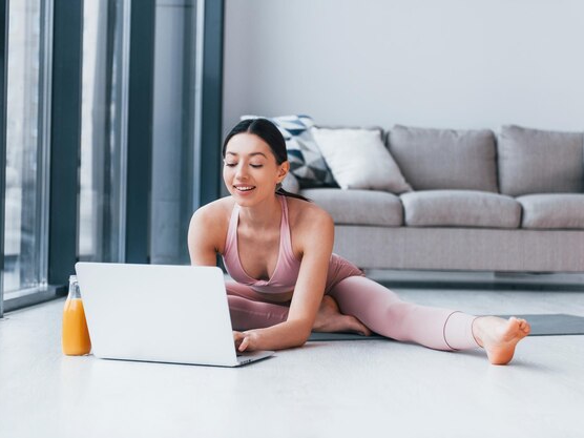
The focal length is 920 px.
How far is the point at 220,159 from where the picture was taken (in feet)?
18.6

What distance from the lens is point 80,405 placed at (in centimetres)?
155

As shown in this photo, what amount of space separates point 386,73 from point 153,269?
4253 mm

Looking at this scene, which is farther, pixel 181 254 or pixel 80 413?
pixel 181 254

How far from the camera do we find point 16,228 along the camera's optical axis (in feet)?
10.9

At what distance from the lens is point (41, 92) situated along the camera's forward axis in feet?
11.5

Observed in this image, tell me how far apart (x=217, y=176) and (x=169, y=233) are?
64 centimetres

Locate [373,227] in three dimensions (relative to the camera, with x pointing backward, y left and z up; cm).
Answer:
(-465, -41, -4)

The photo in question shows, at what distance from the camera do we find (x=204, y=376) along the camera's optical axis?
1.87 meters

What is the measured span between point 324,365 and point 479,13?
14.5ft

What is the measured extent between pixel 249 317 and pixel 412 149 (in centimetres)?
311

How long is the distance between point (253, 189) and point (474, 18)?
13.7 feet

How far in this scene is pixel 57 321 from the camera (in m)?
2.83

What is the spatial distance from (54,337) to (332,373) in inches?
35.1

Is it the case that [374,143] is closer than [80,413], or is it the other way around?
[80,413]

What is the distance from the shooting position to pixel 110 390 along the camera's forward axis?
1705 mm

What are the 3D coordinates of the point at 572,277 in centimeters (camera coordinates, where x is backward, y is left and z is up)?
(-592, -181, -38)

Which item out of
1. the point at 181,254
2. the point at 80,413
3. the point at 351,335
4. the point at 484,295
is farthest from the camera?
the point at 181,254

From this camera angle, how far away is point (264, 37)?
591 cm

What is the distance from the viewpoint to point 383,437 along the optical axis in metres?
1.37

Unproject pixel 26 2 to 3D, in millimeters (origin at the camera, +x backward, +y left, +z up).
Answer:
(-3349, 968, 789)

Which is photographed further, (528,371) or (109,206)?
(109,206)

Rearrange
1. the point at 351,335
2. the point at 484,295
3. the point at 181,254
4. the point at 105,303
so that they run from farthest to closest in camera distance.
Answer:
the point at 181,254, the point at 484,295, the point at 351,335, the point at 105,303
